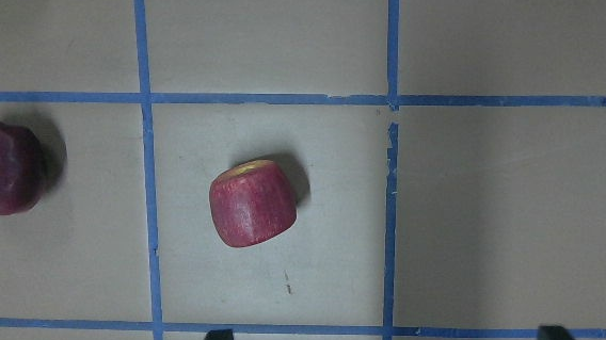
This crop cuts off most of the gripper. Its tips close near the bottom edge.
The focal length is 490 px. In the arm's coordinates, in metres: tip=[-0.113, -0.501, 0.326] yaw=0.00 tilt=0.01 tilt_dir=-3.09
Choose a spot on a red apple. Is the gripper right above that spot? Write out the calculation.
Red apple: at (252, 206)
Going straight down, the gripper lands at: (363, 180)
Error right in the image ≈ -0.101 m
Error up in the image ≈ -0.012 m
Image right, in the arm's axes = (cos(yaw), sin(yaw)) = (cos(0.00), sin(0.00)) = (1.000, 0.000)
Image up, in the arm's axes = (-sin(yaw), cos(yaw)) = (0.000, 1.000)
Move = error right * image right + error up * image up = -0.101 * (1.000, 0.000) + (-0.012) * (0.000, 1.000) = (-0.101, -0.012) m
New position = tip + move = (-0.113, -0.501) + (-0.101, -0.012) = (-0.214, -0.513) m
Distance to move = sqrt((-0.101)^2 + (-0.012)^2) = 0.102 m
Lined up (within 0.02 m)? 0.102 >= 0.02, so no
